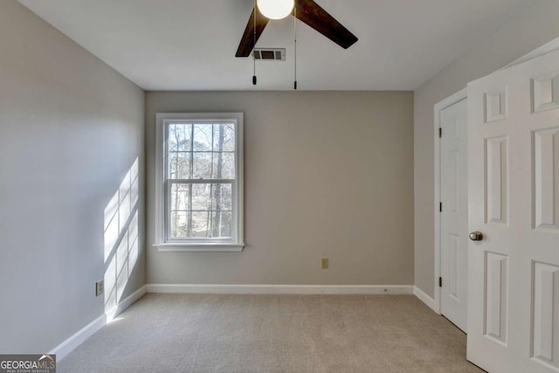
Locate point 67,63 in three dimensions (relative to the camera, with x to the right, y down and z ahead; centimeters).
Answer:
(-167, -97, 214)

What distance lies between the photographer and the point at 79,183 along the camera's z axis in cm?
224

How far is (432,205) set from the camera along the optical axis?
2.93 meters

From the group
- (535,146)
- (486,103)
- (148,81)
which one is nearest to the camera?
(535,146)

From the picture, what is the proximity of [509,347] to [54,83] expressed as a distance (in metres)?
3.62

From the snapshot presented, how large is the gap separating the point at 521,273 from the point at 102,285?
3267mm

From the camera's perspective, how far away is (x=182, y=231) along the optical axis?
3381mm

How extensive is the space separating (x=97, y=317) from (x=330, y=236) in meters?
2.51

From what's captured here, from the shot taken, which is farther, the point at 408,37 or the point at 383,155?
the point at 383,155

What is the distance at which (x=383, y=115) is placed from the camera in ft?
10.9

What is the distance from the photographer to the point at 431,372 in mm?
1921

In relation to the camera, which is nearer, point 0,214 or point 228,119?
point 0,214

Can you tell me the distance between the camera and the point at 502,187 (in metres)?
1.79

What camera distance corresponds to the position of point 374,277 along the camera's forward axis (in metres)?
3.30

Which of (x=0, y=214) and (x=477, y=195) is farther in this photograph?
(x=477, y=195)

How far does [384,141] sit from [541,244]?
6.46 ft

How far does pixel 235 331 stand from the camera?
8.00 ft

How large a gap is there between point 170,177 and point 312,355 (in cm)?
250

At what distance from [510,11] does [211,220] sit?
327 centimetres

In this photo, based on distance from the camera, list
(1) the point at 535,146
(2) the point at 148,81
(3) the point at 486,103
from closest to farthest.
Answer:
(1) the point at 535,146 < (3) the point at 486,103 < (2) the point at 148,81

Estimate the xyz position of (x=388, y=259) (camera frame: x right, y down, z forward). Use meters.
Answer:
(1.32, 0.89, 3.30)

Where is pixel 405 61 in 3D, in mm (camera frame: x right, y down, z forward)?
(1184, -1172, 2543)

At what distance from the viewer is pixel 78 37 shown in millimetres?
2143
